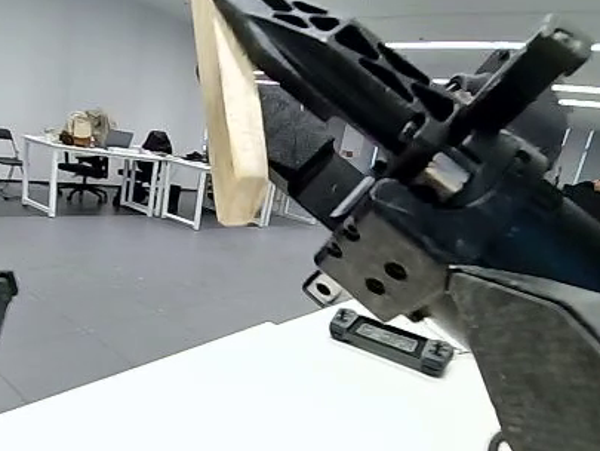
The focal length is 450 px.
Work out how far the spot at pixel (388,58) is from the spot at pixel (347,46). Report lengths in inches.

0.6 inches

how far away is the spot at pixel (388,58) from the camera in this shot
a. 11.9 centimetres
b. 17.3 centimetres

b

